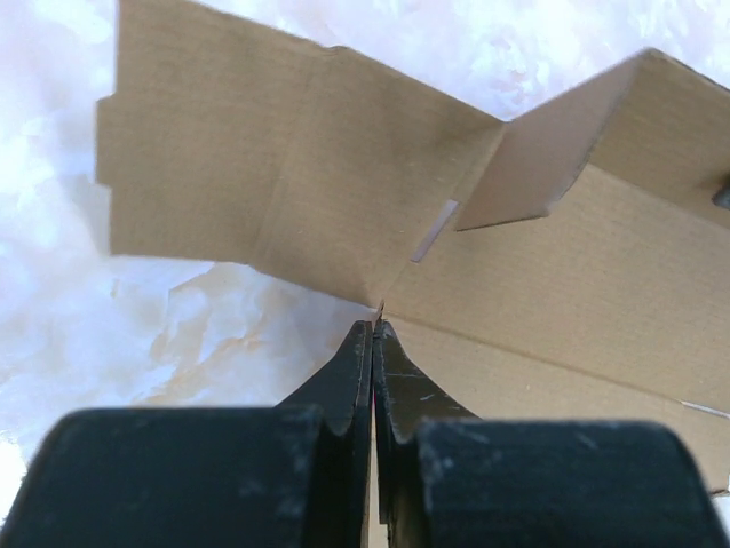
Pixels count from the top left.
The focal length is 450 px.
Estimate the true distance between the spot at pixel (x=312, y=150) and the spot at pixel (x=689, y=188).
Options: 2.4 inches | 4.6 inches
4.6 inches
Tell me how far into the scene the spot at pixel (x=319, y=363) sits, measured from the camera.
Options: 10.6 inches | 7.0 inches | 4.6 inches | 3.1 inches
7.0 inches
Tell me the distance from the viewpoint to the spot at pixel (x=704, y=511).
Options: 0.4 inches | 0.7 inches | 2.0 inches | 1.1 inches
1.1 inches
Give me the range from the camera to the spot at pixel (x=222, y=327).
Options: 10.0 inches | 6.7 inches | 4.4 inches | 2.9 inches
6.7 inches
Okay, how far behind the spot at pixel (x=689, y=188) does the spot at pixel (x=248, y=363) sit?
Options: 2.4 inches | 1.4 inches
1.4 inches
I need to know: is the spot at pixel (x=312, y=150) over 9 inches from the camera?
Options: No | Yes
No
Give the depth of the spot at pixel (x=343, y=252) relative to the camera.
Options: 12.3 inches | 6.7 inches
6.7 inches
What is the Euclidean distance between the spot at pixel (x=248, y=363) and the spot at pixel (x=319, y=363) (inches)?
1.1 inches
